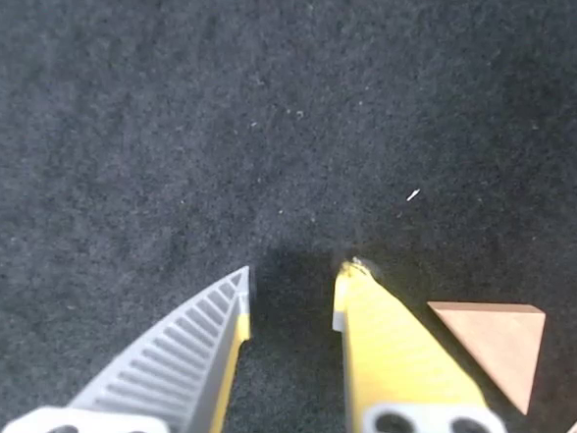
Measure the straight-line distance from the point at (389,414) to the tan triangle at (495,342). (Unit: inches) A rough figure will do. Best guess: 3 in.
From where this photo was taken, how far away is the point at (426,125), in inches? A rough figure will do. Approximately 5 in.
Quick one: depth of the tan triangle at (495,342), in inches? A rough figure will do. Roughly 5 in.
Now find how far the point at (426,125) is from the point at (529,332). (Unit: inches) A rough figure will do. Just about 3 in.
